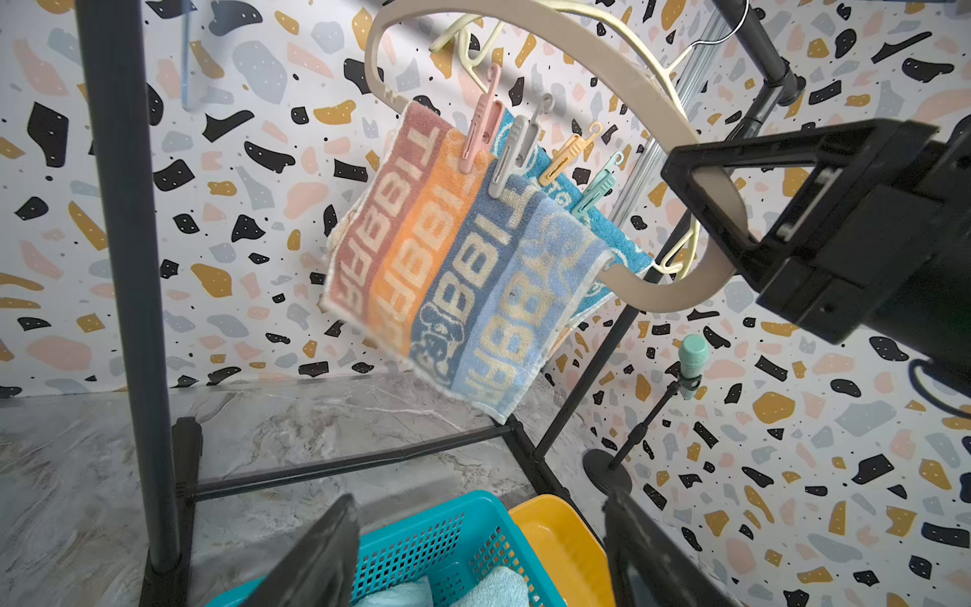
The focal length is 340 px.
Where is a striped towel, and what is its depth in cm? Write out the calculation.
Pixel: (463, 274)
Edges: (359, 200), (558, 332)
Apparent size = √((558 − 359)² + (332 − 200)²) = 239 px
Real size ≈ 21.0 cm
Depth = focal length × real size / apparent size = 340 × 21.0 / 239 = 29.9 cm
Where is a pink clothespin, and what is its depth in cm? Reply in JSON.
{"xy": [487, 119], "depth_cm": 26.0}
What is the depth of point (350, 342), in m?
0.689
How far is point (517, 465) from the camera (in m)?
0.694
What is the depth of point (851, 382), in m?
0.560
